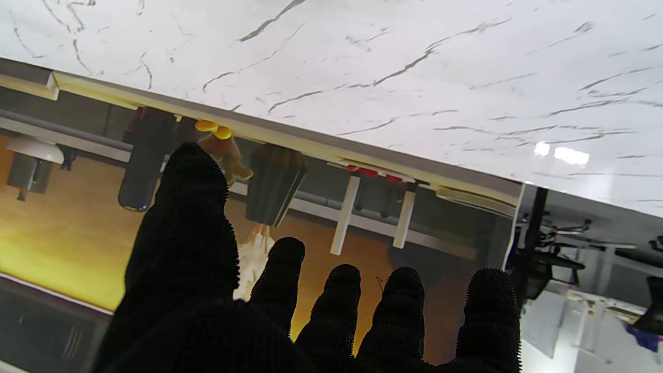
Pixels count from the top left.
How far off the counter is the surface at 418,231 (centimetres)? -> 7.3 centimeters.
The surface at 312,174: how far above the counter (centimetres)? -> 1.7 centimeters.
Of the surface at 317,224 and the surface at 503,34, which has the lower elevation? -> The surface at 503,34.
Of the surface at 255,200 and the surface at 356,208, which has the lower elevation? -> The surface at 356,208.
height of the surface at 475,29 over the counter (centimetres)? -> 0.0 centimeters.
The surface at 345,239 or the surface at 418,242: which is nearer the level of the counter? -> The surface at 418,242.
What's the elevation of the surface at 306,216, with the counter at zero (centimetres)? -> 11.1 centimeters.
